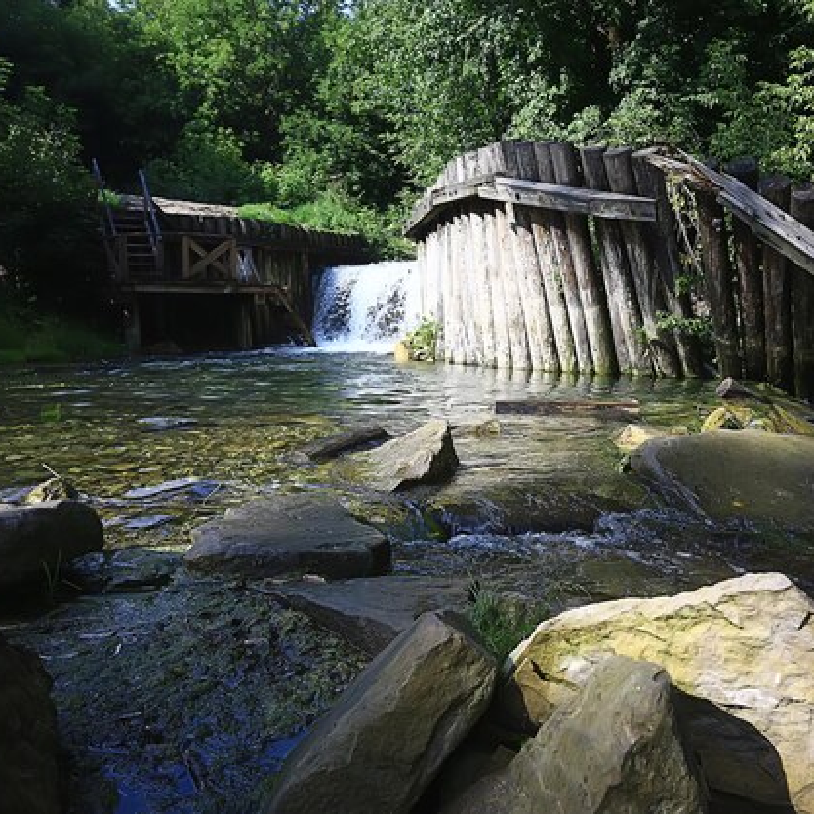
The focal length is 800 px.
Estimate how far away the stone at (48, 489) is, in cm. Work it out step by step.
Endpoints: (24, 500), (79, 494)
Physical size ≈ 26.2 cm
Size in pixels = √((79 - 24)² + (500 - 494)²) = 55 px
Depth = focal length · physical size / size in pixels = 800 · 26.2 / 55 = 381.1 cm
